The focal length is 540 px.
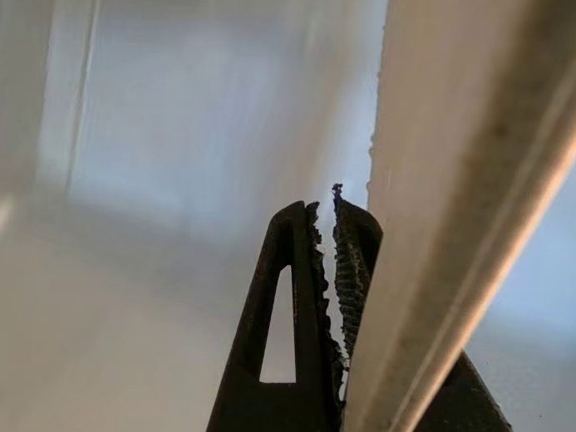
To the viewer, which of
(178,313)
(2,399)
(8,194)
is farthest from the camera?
(8,194)

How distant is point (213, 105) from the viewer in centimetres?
65.4

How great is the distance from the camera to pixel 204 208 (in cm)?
68.9

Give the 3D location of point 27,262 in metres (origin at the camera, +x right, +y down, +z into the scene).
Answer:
(-0.239, 0.043, 0.483)

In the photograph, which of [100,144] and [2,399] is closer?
[2,399]

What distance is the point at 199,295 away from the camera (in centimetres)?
51.2

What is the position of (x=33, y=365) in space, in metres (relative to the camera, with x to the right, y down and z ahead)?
(-0.181, 0.106, 0.370)

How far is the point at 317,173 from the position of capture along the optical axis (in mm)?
662

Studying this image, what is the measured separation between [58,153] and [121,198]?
0.108 meters

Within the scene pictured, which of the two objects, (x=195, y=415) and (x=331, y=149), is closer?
(x=195, y=415)

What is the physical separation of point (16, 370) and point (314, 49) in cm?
45.1

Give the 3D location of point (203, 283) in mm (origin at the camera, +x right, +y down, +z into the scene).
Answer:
(-86, 68, 533)

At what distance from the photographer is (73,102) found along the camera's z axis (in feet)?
2.176

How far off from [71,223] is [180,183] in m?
0.157

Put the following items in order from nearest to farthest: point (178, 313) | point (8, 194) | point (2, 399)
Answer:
1. point (2, 399)
2. point (178, 313)
3. point (8, 194)

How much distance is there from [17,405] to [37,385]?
0.021 meters

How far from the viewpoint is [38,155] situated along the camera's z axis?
0.672 meters

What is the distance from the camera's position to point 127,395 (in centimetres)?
37.0

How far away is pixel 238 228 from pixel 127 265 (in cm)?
18.3

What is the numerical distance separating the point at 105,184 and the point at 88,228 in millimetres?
131

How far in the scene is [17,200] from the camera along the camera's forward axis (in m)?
0.575

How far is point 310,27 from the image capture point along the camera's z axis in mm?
618

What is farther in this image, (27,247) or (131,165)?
(131,165)
